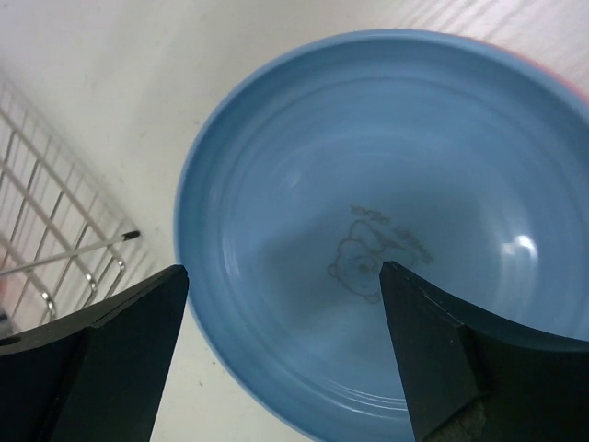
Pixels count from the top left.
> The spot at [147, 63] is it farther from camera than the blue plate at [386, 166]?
Yes.
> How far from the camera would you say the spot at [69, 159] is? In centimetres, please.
27.6 centimetres.
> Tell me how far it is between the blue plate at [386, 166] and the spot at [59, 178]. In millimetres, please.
259 millimetres.
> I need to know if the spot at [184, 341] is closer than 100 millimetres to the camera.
No.
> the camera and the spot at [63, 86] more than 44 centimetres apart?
No.
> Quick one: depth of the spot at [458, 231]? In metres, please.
0.153 metres.
